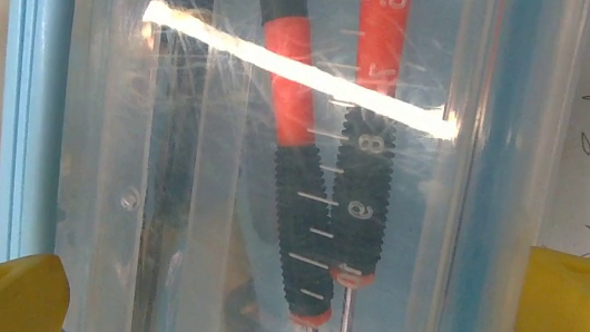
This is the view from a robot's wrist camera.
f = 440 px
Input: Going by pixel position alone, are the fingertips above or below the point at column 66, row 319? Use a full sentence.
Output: The fingertips appear above the point at column 66, row 319 in the shot.
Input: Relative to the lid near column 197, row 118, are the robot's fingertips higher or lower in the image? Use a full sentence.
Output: The robot's fingertips are lower in the image.
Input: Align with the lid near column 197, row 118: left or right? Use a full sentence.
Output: For alignment with the lid near column 197, row 118, the direction of travel is left.
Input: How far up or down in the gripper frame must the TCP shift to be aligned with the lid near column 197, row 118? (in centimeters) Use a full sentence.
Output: Relative to where the jaws point in the wrist view, the lid near column 197, row 118 is 1.6 centimetres up.
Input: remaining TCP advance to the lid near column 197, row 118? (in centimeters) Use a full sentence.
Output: Projected onto the approach axis, the distance from the fingertips to the lid near column 197, row 118 comes to 4.1 centimetres.
